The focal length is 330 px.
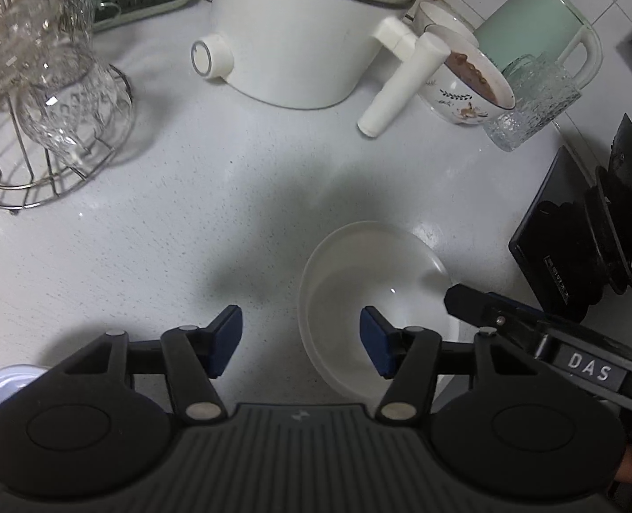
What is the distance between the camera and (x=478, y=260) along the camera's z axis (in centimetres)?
31.1

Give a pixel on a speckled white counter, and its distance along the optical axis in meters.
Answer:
[134, 233], 0.200 meters

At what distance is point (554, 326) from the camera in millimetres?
128

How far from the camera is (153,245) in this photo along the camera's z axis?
0.203m

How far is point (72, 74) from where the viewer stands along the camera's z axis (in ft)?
0.402

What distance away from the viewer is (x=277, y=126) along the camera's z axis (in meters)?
0.272

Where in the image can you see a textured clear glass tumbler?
(529, 104)

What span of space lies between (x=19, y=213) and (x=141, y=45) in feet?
0.669

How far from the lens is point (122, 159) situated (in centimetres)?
21.1

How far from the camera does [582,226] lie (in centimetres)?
43.1

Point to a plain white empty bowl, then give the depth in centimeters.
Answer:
(373, 294), 24.3 centimeters

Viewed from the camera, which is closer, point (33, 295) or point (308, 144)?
point (33, 295)

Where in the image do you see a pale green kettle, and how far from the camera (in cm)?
[537, 24], 32.6 cm

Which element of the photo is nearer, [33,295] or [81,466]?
[81,466]

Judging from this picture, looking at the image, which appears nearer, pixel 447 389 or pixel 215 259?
pixel 215 259

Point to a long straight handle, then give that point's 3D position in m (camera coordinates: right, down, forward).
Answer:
[407, 85], at (0.071, -0.129, 0.224)

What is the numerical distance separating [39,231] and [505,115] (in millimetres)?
528

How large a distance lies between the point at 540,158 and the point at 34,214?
0.675 metres

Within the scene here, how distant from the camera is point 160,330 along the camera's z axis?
0.616ft

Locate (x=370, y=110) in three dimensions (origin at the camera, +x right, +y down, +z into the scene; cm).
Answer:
(4.7, -12.2, 26.1)

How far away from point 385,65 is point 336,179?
8.43 inches

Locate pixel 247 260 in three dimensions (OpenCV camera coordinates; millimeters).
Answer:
(-47, 3, 225)
